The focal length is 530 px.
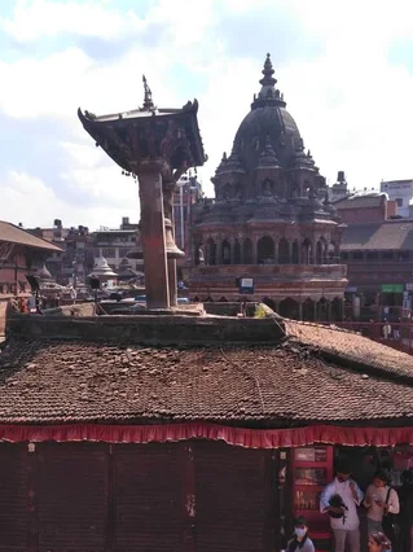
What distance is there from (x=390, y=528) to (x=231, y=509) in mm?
2466

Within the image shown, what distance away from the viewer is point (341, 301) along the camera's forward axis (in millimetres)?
38335

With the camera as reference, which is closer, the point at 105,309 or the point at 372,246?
the point at 105,309

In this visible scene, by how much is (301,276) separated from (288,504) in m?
28.7

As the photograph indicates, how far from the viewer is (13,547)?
320 inches

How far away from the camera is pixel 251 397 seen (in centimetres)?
767

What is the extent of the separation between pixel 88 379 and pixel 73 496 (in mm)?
1869

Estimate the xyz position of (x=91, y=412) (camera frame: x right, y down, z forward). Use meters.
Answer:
(-1.66, 1.97, 7.46)

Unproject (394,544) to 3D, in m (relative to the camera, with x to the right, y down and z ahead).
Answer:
(2.95, 4.21, 8.00)

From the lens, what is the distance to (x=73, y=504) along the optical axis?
8122 mm

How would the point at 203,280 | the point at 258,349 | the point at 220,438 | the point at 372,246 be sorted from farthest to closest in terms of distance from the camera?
the point at 372,246 → the point at 203,280 → the point at 258,349 → the point at 220,438

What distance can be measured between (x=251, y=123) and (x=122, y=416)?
38351 millimetres

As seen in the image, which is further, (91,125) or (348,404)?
(91,125)

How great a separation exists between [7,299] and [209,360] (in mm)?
39169

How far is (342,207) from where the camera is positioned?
57742 millimetres

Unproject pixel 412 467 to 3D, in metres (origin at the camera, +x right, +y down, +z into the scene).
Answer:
(3.86, 3.58, 9.66)

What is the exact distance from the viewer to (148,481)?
810 cm

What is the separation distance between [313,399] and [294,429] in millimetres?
581

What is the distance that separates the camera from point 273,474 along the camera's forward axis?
803cm

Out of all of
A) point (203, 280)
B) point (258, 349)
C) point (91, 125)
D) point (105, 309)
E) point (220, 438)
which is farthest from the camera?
point (203, 280)

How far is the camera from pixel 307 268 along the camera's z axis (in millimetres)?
36375

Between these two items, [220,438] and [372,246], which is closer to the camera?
[220,438]

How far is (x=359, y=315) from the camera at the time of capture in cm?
4186
